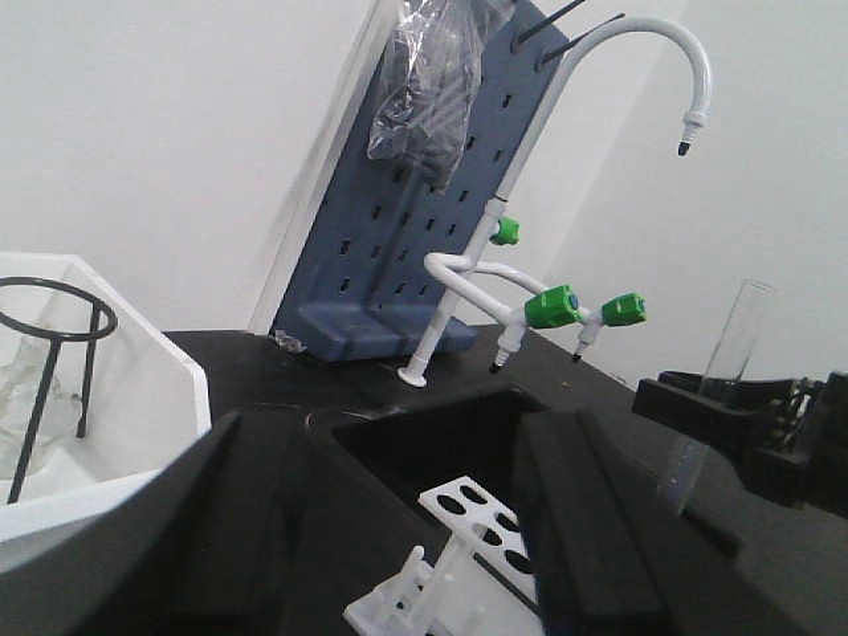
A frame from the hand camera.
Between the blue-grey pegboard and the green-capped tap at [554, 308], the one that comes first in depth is the green-capped tap.
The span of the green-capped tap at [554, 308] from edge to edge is 2.1 inches.
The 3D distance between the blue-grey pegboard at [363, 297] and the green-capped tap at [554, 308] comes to 14.0 inches.
